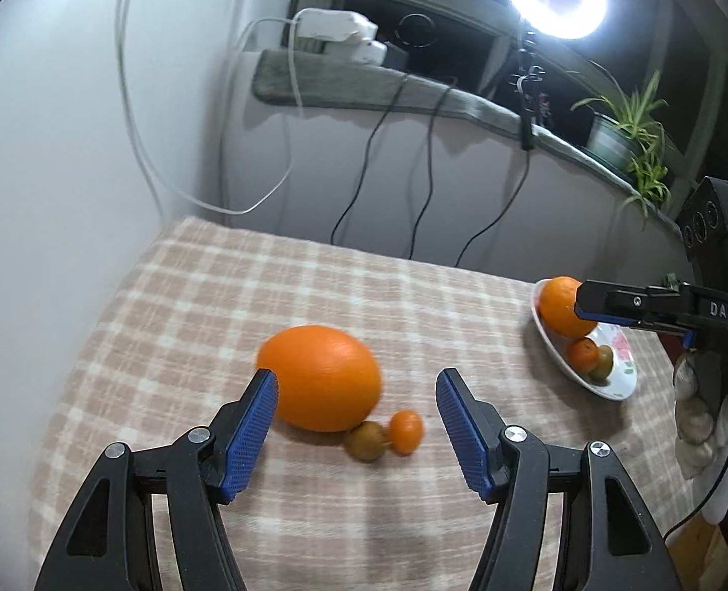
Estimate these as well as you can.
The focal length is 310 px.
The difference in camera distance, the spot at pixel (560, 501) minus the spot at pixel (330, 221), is -34.3 centimeters.
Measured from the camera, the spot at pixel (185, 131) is 27.6 centimeters away.
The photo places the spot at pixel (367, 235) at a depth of 52.9 centimeters.
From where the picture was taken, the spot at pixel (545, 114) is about 91.9 centimeters away.
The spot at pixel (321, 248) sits 31.6 centimeters from the camera.
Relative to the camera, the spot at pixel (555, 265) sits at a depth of 58.5 centimeters.
